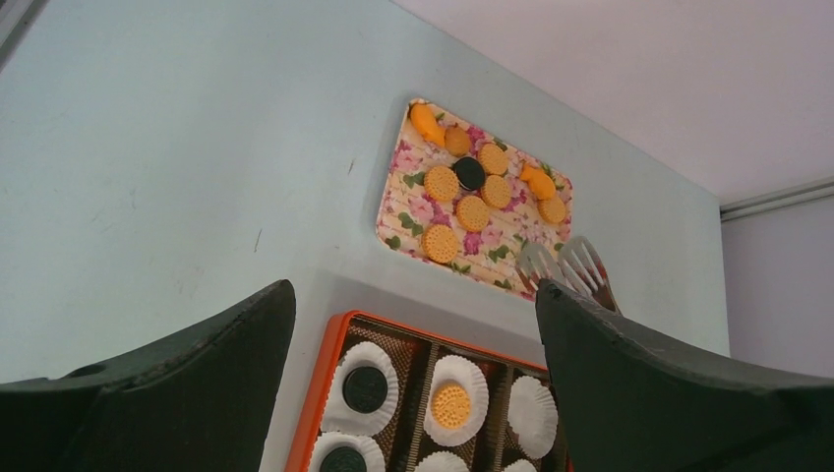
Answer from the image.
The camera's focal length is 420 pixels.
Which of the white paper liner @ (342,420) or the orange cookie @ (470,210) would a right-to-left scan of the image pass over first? the orange cookie
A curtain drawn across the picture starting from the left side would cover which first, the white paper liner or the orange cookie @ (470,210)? the white paper liner
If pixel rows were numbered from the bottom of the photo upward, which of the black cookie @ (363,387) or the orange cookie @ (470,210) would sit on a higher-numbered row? the orange cookie
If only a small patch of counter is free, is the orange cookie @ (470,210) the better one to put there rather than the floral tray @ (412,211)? yes
